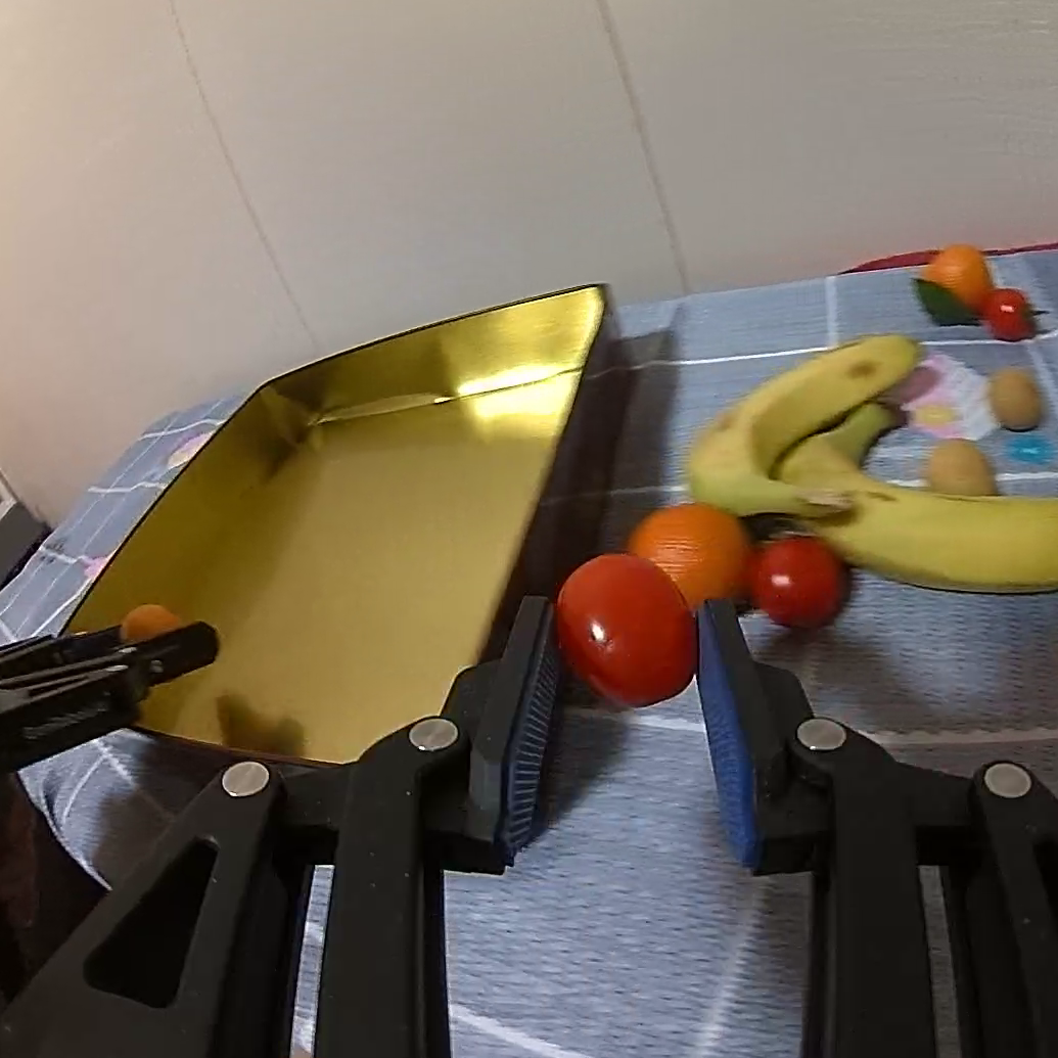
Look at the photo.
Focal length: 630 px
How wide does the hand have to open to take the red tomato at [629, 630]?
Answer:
3.1 centimetres
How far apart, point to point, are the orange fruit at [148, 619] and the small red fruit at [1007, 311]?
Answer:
43.0 centimetres
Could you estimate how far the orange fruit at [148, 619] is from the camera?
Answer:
21.2 centimetres
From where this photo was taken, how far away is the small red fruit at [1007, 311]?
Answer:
26.7 centimetres
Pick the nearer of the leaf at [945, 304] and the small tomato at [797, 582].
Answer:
the small tomato
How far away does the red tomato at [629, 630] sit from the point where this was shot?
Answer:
11.2 centimetres
